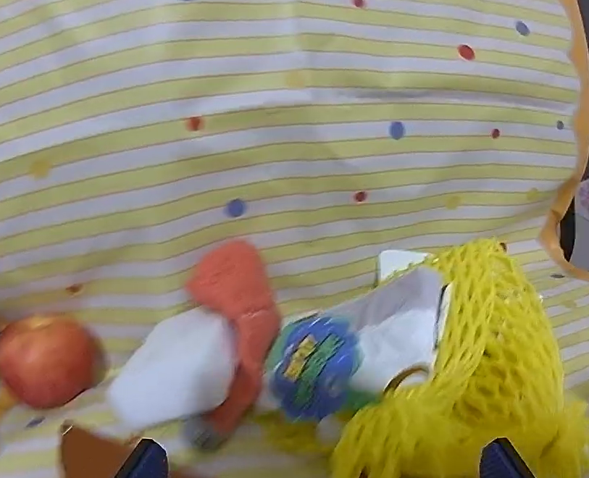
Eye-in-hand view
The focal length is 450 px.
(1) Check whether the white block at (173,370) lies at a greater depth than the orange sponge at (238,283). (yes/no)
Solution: no
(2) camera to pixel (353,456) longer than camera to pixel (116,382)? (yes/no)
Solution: no
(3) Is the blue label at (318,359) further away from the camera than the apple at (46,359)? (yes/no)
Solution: no
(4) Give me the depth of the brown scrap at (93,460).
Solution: Close to 22.4 cm.
